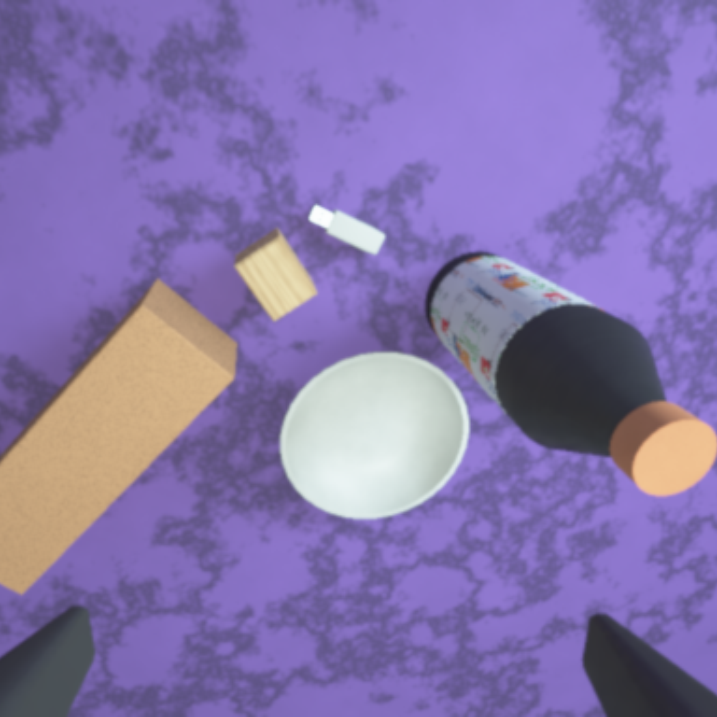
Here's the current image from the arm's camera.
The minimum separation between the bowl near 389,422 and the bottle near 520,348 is 1.3cm.
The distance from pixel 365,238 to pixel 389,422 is 13.0cm.
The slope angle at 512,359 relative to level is 90 degrees.
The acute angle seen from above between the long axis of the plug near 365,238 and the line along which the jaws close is 26 degrees.
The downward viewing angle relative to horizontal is 65 degrees.
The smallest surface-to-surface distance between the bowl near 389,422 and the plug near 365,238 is 5.8cm.
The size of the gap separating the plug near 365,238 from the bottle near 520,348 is 4.3cm.
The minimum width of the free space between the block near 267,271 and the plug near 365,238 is 1.8cm.
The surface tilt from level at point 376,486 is 42 degrees.
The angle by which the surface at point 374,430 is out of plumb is 90 degrees.
